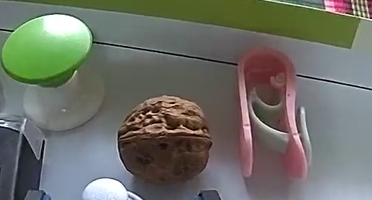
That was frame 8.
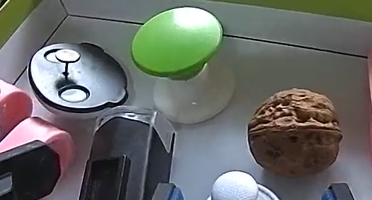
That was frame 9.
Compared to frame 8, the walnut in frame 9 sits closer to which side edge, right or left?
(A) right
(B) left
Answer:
(A) right
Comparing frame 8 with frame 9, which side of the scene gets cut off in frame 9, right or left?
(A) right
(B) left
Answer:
(A) right
